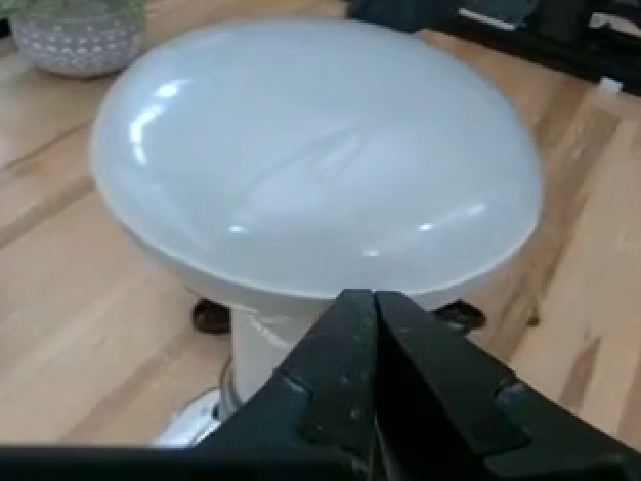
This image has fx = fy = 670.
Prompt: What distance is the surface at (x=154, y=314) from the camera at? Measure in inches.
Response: About 12.3 inches.

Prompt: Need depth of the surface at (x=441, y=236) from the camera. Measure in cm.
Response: 13.0 centimeters from the camera.

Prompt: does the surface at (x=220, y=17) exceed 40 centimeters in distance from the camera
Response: yes

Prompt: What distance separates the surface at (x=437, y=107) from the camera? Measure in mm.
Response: Roughly 152 millimeters.

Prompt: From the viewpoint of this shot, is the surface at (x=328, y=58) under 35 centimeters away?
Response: yes

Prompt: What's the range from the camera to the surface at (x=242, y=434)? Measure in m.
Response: 0.062 meters from the camera.

